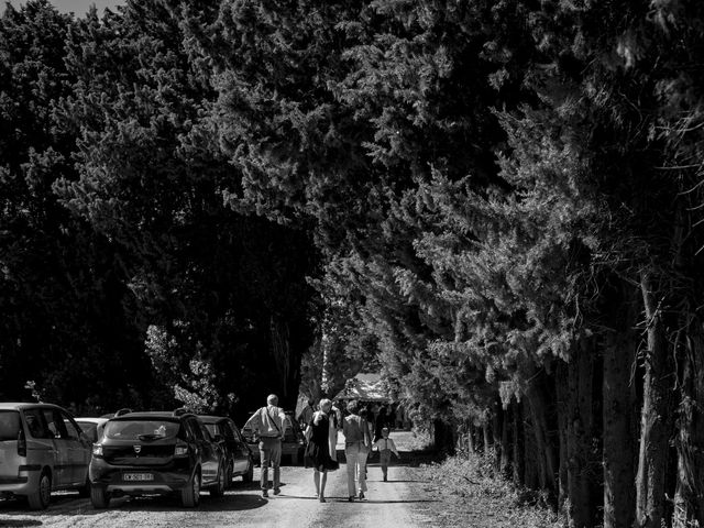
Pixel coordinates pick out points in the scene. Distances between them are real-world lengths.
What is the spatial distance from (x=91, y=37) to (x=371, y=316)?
19345 millimetres

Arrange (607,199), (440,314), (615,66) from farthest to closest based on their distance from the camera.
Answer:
(440,314), (607,199), (615,66)

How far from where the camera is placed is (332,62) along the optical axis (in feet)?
57.9

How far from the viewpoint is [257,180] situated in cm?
1961

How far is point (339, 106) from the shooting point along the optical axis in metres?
17.0

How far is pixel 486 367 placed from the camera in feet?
43.9

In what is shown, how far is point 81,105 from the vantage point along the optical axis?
34.5 meters

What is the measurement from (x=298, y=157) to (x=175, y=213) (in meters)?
20.1

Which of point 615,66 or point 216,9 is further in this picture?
point 216,9

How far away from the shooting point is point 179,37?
3447cm

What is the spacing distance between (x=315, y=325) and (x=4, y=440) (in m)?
23.0

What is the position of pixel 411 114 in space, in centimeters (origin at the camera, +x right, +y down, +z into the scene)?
(81, -201, 1429)

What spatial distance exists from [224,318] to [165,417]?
18178 mm

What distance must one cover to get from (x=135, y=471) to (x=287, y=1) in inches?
329

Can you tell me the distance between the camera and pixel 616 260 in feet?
34.4

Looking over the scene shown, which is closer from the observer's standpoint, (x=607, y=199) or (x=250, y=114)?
(x=607, y=199)

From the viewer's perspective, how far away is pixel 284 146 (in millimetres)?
16828

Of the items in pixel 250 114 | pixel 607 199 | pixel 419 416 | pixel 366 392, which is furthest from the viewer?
pixel 366 392

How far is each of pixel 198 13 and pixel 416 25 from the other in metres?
15.6

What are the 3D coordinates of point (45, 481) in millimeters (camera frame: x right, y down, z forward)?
(-4875, 3457, 16828)

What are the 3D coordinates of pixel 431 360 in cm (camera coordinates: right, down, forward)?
(141, 170, 1867)

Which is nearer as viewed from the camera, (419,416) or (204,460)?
(204,460)

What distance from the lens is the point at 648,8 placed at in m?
8.22
